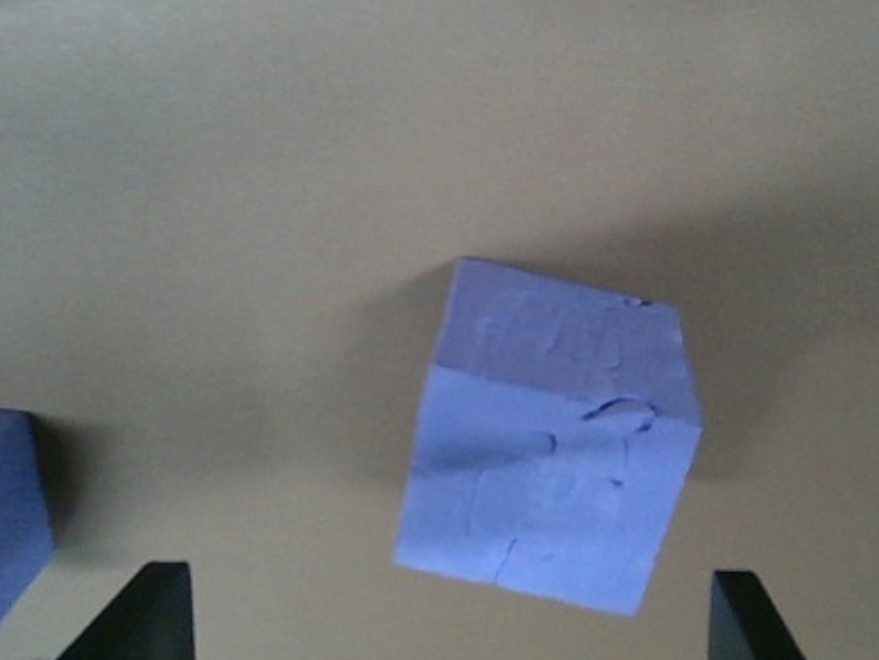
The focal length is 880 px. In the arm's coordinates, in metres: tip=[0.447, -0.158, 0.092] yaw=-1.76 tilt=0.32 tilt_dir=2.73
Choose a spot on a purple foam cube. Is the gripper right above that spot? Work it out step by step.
Purple foam cube: pixel (551, 436)
Where the gripper would land: (474, 485)
Error right in the image: about 0.018 m
Error up in the image: about 0.014 m
Image right, in the arm's axes = (cos(yaw), sin(yaw)) = (cos(-1.76), sin(-1.76)) = (-0.188, -0.982)
Image up, in the arm's axes = (-sin(yaw), cos(yaw)) = (0.982, -0.188)
Move = error right * image right + error up * image up = 0.018 * (-0.188, -0.982) + 0.014 * (0.982, -0.188) = (0.010, -0.020) m
Goal = tip + move = (0.447, -0.158) + (0.010, -0.020) = (0.457, -0.178) m
Distance to move = sqrt(0.010^2 + (-0.020)^2) = 0.022 m
Lined up (within 0.02 m)? 0.022 >= 0.02, so no
